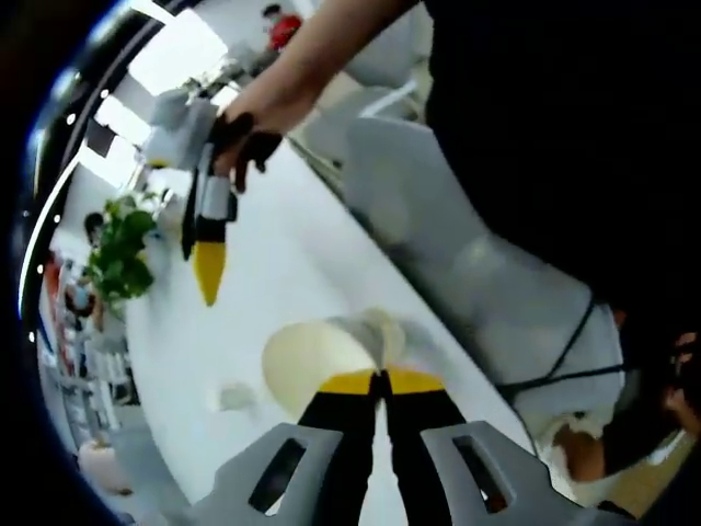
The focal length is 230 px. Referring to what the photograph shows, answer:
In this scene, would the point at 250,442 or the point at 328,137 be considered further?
the point at 328,137

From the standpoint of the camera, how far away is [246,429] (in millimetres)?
325

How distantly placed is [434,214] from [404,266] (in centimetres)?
11.0

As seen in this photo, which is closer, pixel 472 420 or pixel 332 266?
pixel 472 420

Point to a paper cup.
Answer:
[318,359]

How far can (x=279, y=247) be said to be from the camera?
39.9 centimetres

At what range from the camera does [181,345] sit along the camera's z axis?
43.1cm

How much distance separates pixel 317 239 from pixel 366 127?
20.0 centimetres

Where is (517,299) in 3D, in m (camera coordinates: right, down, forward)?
(0.145, 0.030, 0.204)

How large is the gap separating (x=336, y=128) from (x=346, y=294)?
976 mm

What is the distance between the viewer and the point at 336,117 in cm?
100.7

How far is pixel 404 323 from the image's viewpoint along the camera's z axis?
12.06 inches

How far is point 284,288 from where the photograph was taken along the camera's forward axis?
37.3 cm

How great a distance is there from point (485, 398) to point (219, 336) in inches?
19.44

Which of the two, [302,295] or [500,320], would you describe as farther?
[302,295]

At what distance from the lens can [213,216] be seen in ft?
0.449

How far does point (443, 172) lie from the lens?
21.3 centimetres

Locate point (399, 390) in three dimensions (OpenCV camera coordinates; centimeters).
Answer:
(1.0, 5.3, 9.2)
